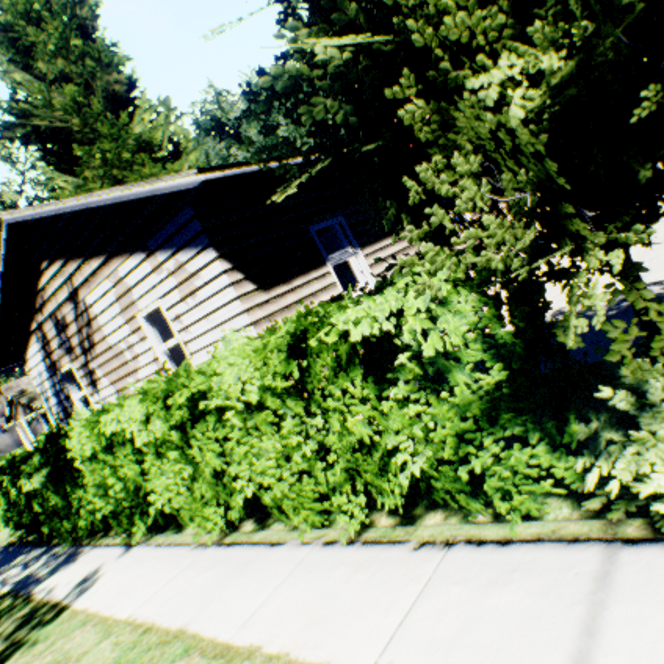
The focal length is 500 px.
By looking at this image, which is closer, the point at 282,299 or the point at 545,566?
the point at 545,566

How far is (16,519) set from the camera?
15.1m

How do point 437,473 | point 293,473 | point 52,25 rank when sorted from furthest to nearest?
point 52,25
point 293,473
point 437,473

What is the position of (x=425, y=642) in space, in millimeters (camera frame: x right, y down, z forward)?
(619, 1959, 3356)

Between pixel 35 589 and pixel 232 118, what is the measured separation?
63.1 meters

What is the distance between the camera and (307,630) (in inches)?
165

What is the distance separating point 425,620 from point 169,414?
4.59 meters

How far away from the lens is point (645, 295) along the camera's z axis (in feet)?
8.40

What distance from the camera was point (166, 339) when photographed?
58.9ft

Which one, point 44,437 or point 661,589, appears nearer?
point 661,589

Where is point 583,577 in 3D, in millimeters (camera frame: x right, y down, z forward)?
(1561, 1499, 3074)

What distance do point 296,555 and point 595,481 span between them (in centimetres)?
318

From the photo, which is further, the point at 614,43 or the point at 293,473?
the point at 293,473

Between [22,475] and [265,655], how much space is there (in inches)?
346

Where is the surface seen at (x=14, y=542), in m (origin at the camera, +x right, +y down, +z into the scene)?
(-8.18, 5.41, 15.10)

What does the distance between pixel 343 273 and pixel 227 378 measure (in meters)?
14.9

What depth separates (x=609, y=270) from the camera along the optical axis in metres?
2.68

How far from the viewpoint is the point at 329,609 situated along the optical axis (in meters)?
4.27

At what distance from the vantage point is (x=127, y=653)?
216 inches

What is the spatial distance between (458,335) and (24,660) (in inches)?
261

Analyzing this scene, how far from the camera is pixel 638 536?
3099 mm

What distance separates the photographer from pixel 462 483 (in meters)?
3.96

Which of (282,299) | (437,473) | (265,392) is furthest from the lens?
(282,299)
